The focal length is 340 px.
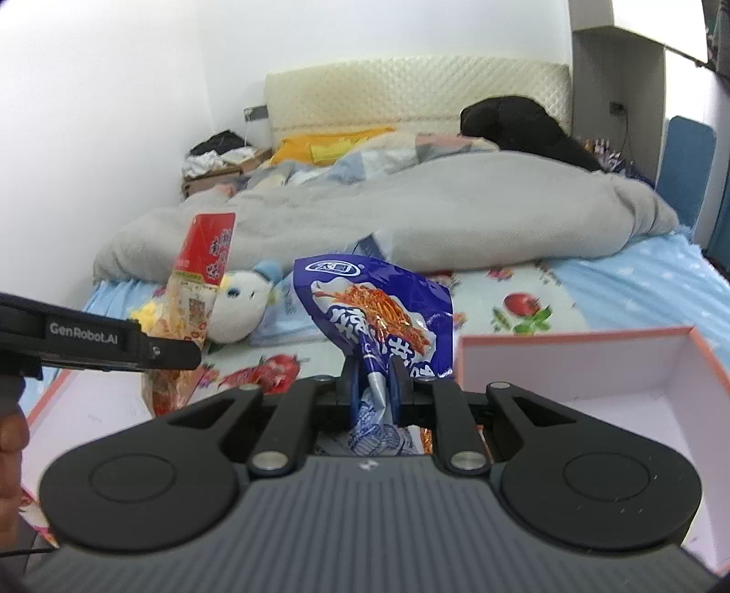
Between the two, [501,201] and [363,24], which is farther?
[363,24]

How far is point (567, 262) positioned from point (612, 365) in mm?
362

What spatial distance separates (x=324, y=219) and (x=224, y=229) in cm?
57.3

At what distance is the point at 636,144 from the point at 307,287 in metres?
2.192

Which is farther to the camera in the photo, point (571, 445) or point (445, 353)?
point (445, 353)

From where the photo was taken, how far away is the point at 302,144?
167.9 cm

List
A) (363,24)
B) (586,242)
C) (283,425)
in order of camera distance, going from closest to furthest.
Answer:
(283,425), (586,242), (363,24)

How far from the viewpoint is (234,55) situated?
1.701 m

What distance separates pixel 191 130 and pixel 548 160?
1947mm

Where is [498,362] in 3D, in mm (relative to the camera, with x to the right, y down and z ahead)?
(148, 93, 364)

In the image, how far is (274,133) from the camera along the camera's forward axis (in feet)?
6.191

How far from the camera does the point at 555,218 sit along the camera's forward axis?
0.650 metres

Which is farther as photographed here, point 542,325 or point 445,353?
point 542,325

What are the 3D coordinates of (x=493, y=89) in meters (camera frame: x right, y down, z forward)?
(0.693, -1.089, 1.605)

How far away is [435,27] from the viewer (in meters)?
1.512

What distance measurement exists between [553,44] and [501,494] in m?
2.276

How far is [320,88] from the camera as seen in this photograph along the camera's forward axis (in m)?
1.720

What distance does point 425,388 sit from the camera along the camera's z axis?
3.84 inches

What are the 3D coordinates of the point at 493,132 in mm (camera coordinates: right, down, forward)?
(451, -550, 1098)

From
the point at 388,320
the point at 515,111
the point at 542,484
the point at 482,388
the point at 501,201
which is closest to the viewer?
the point at 542,484

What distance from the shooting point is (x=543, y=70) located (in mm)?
1489

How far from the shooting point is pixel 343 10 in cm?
151.6

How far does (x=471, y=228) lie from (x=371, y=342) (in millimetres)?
569
